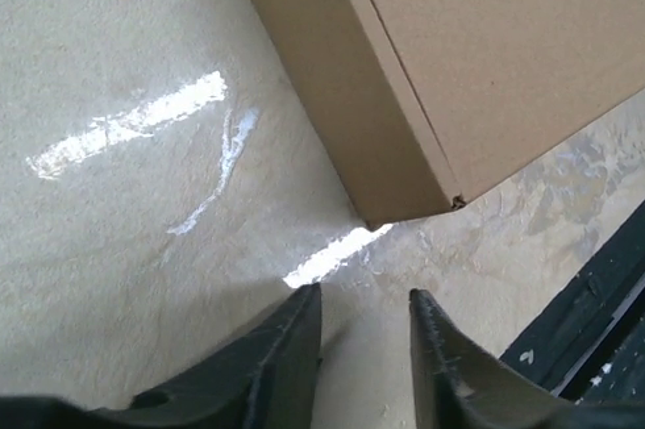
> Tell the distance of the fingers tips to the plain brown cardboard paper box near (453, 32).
About 7.7cm.
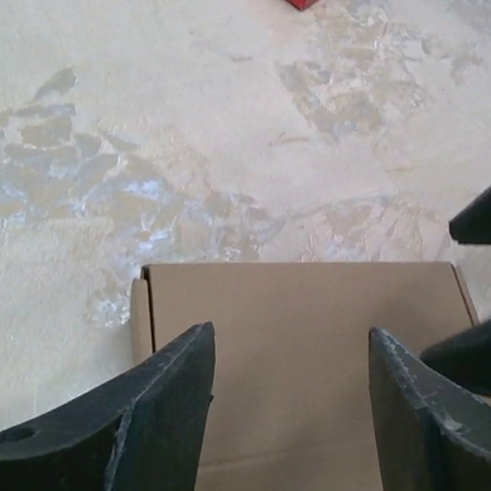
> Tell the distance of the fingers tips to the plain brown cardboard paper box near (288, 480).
About 8.3cm.
